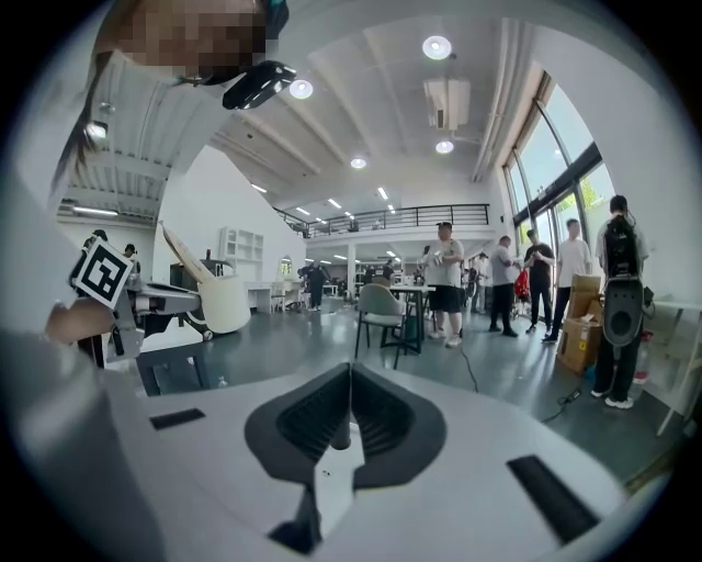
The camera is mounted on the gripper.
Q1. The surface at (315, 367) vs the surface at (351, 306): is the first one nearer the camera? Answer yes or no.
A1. Yes.

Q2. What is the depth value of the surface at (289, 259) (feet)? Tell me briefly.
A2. Roughly 15.6 feet.

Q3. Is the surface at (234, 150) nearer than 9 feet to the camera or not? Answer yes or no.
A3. No.

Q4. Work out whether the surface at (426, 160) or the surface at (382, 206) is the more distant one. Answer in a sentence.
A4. The farther one is the surface at (382, 206).

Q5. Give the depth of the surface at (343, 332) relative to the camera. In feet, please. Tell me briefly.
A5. Close to 8.6 feet.

